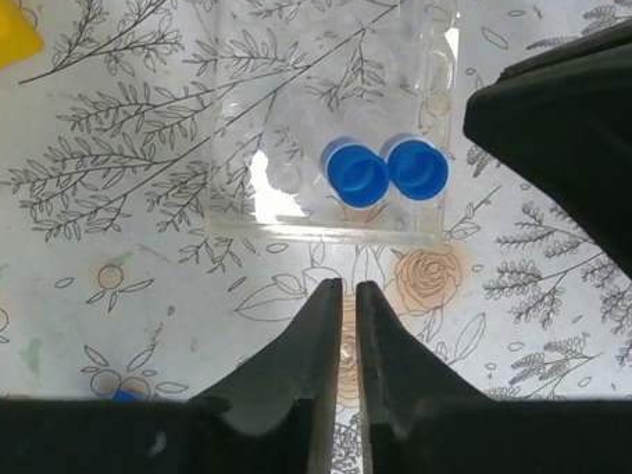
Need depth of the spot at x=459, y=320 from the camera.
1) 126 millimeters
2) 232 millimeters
2)
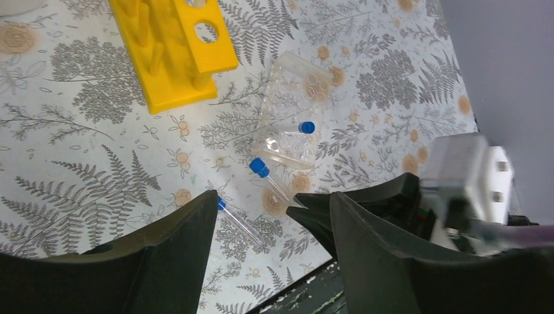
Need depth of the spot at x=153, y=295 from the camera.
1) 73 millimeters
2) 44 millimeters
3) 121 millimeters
1)
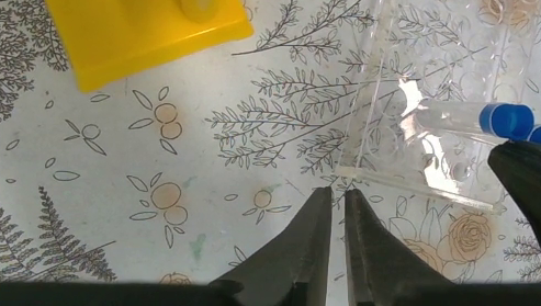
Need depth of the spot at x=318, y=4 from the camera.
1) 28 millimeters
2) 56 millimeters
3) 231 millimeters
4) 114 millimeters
3)
